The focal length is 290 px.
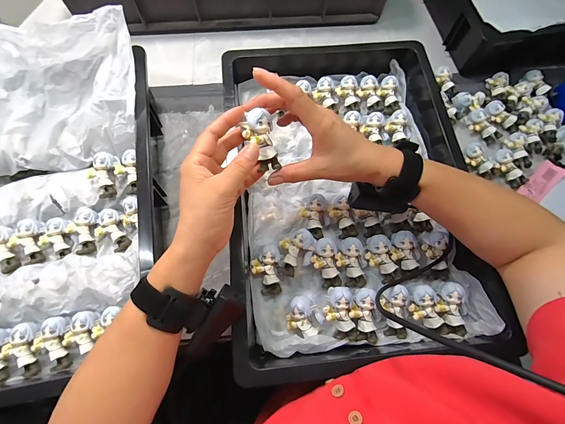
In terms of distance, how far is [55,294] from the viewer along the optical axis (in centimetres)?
35.4

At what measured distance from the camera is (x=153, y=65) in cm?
50.9

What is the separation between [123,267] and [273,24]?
49.7cm

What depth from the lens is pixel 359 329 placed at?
350mm

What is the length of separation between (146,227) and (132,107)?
16.0 centimetres

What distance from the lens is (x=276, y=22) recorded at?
0.552 meters

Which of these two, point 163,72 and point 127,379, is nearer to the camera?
point 127,379

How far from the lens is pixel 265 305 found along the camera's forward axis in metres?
0.369

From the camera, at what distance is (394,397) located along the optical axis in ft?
0.791

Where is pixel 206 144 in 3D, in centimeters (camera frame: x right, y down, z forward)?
(-6.9, -6.2, 26.9)

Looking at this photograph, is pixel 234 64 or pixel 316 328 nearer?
pixel 316 328

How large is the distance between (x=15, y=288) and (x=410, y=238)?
48.2 centimetres

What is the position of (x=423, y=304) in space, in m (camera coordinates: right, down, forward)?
(0.166, 0.109, 0.347)

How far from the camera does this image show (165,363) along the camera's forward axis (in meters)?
0.257

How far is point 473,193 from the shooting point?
0.289 m

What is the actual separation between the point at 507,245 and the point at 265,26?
53.7 centimetres

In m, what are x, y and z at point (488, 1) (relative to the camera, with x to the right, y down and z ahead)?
(0.387, -0.393, 0.550)

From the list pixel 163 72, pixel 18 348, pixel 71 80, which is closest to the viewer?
pixel 18 348

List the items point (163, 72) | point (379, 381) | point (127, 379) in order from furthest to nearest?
1. point (163, 72)
2. point (379, 381)
3. point (127, 379)

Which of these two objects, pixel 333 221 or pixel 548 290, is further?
pixel 333 221

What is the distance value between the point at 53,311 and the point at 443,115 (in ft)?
1.805

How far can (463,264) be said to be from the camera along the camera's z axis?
35.8cm

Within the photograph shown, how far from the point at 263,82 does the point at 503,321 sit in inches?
13.29
